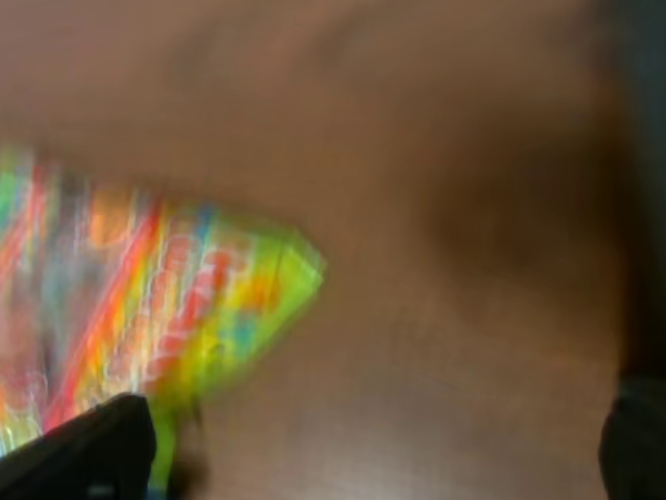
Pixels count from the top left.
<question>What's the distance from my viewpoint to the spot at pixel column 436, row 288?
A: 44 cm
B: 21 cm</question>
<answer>B</answer>
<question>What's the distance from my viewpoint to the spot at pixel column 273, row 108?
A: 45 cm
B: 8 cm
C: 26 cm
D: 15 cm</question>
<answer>C</answer>
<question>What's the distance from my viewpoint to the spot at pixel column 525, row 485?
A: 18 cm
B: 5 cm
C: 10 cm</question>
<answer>A</answer>
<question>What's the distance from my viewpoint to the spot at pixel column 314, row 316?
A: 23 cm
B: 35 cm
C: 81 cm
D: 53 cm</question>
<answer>A</answer>
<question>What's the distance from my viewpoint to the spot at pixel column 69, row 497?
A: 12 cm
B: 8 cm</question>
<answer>B</answer>
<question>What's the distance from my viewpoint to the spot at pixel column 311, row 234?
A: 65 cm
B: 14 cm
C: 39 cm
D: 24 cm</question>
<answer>D</answer>
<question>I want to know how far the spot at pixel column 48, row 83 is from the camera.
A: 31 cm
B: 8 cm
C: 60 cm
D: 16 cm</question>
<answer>A</answer>
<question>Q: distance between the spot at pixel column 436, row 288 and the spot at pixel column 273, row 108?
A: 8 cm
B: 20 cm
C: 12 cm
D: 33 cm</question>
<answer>C</answer>
